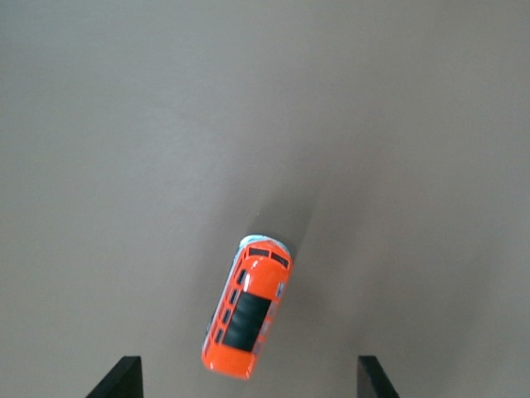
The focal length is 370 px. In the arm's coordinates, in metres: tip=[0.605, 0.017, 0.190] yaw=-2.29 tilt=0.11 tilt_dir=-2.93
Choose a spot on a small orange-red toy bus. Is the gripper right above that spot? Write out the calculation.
Small orange-red toy bus: at (261, 270)
Going straight down, the gripper lands at: (246, 273)
Offset right in the picture ≈ 0.012 m
Offset up in the picture ≈ 0.003 m
Picture right, in the arm's axes = (cos(yaw), sin(yaw)) = (cos(-2.29), sin(-2.29)) = (-0.659, -0.752)
Picture up, in the arm's axes = (-sin(yaw), cos(yaw)) = (0.752, -0.659)
Move = offset right × picture right + offset up × picture up = 0.012 × (-0.659, -0.752) + 0.003 × (0.752, -0.659) = (-0.006, -0.011) m
Target = tip + move = (0.605, 0.017) + (-0.006, -0.011) = (0.599, 0.006) m
Length of the move = √((-0.006)² + (-0.011)²) = 0.013 m
Lined up (within 0.02 m)? 0.013 < 0.02, so yes
